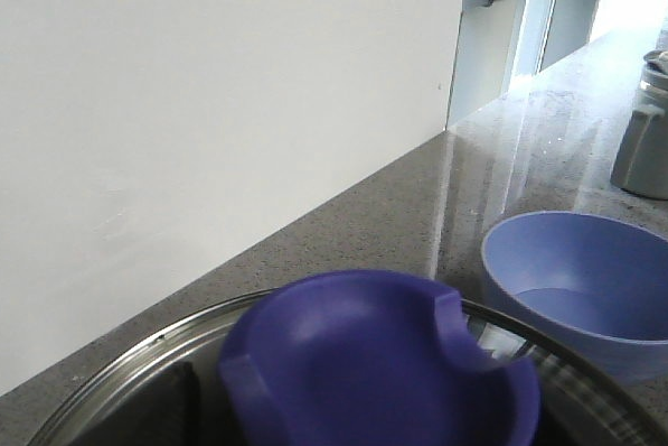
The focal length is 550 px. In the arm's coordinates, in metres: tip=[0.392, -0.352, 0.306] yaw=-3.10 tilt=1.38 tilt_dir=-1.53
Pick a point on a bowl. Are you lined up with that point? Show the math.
Bowl: at (370, 403)
Where the gripper would land if lowered vertically: (349, 403)
Gap right in the picture ≈ 0.005 m
Gap up in the picture ≈ -0.006 m
Picture right, in the arm's axes = (cos(yaw), sin(yaw)) = (cos(-3.10), sin(-3.10)) = (-0.999, -0.042)
Picture up, in the arm's axes = (-sin(yaw), cos(yaw)) = (0.042, -0.999)
Move = gap right × picture right + gap up × picture up = 0.005 × (-0.999, -0.042) + (-0.006) × (0.042, -0.999) = (-0.005, 0.006) m
New position = tip + move = (0.392, -0.352) + (-0.005, 0.006) = (0.387, -0.346) m
Length of the move = √((-0.005)² + 0.006²) = 0.008 m
Lined up (within 0.02 m)? 0.008 < 0.02, so yes
